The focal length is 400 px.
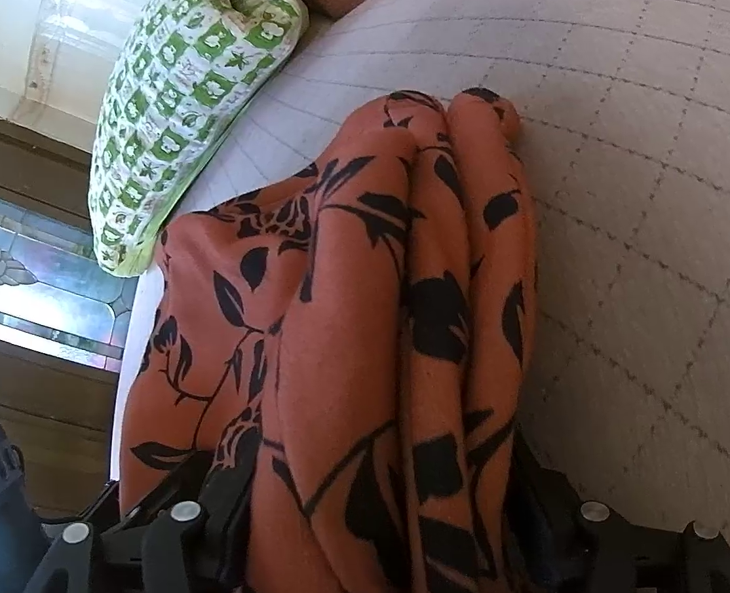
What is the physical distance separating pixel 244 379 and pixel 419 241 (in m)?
0.110

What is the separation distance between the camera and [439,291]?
0.085 metres

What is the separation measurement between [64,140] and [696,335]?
1.358 meters

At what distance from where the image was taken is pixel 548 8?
6.29 inches

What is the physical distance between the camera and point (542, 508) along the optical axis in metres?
0.070

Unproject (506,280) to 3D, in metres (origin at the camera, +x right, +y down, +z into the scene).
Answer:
(0.033, -0.004, 0.090)

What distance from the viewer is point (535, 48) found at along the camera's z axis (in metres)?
0.159

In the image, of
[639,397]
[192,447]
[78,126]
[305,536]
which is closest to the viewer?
[305,536]

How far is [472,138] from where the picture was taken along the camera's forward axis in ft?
0.379

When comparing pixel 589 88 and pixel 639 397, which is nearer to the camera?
pixel 639 397

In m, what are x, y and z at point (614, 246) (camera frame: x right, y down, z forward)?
(0.078, -0.017, 0.109)

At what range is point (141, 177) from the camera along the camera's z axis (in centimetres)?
46.2

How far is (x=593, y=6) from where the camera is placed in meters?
0.138

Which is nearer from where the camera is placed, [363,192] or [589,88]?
[363,192]

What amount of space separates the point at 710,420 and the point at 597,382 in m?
0.037

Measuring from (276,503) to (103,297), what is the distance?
1111 mm

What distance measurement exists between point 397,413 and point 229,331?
124 millimetres

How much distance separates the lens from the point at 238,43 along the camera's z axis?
0.356 m

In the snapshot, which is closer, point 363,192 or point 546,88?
point 363,192

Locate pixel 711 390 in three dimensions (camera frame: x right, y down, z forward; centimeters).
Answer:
(9.1, 2.3, 7.4)

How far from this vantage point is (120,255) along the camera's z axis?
0.557m

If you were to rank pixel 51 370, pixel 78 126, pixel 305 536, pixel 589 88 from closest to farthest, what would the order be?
pixel 305 536 → pixel 589 88 → pixel 51 370 → pixel 78 126

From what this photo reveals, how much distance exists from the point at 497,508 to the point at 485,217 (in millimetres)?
70
